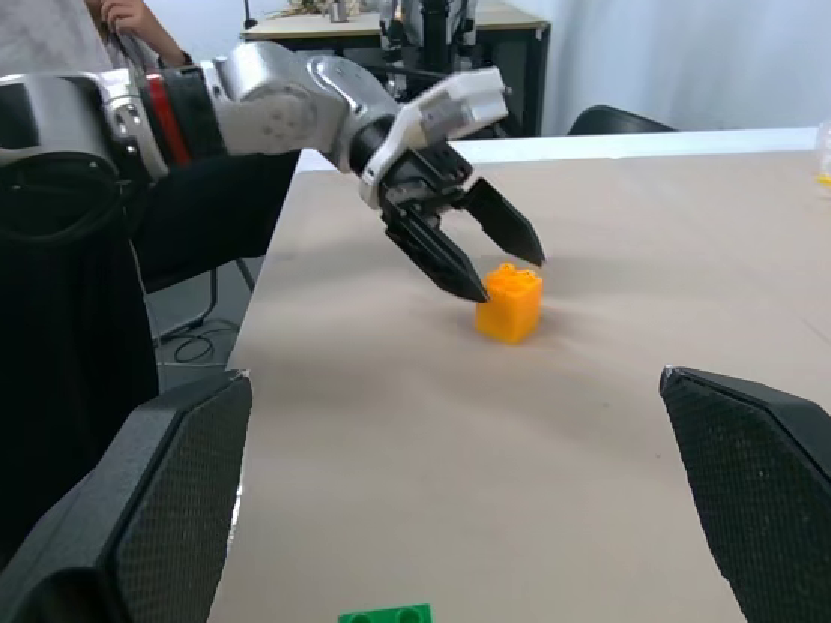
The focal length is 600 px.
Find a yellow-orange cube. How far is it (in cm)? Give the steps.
Location: (507, 319)
Edge pixels: (500, 339), (520, 270)
Span in pixels = √((520 − 500)² + (339 − 270)²) = 72 px
Physical span ≈ 4.5 cm
Distance = focal length × physical span ÷ span in pixels = 600 × 4.5 ÷ 72 = 37.5 cm
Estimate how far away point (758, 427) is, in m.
0.077
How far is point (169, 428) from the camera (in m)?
0.073
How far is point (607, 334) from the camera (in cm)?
38.2
